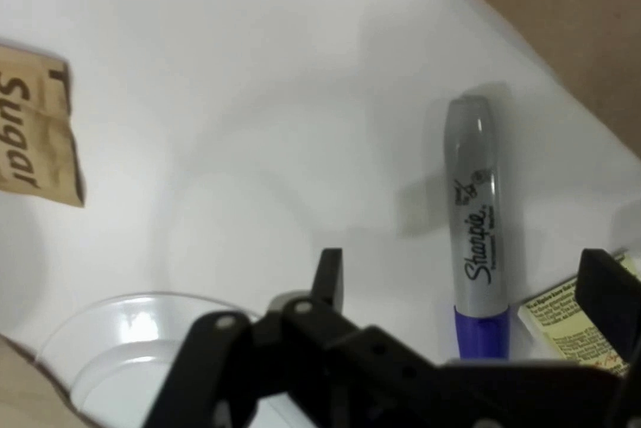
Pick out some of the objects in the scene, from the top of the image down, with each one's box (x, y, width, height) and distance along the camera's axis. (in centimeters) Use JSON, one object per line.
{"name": "gray Sharpie marker", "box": [444, 96, 65, 262], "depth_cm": 15.9}
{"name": "clear plastic lid", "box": [36, 292, 277, 136], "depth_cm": 21.8}

